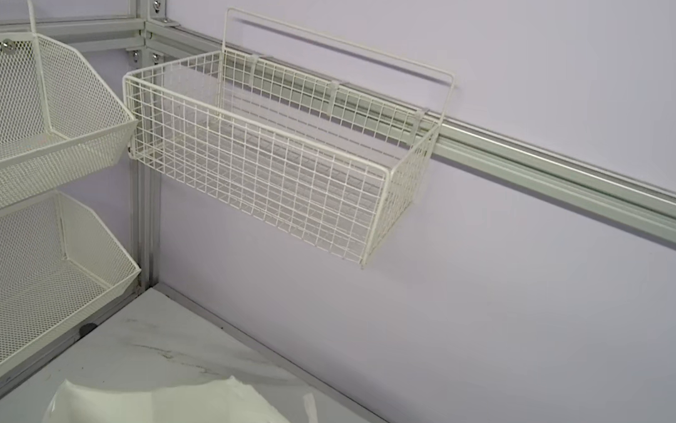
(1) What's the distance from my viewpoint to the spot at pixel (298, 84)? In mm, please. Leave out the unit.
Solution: 473
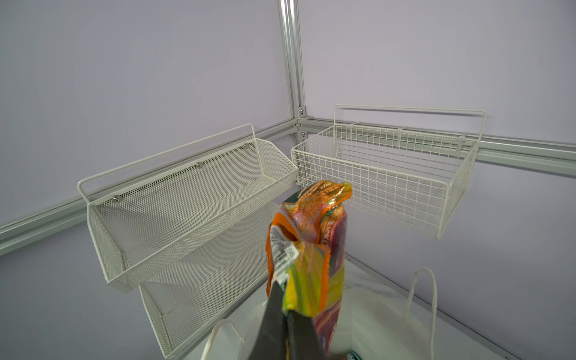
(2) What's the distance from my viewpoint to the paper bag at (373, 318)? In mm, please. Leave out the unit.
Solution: 290
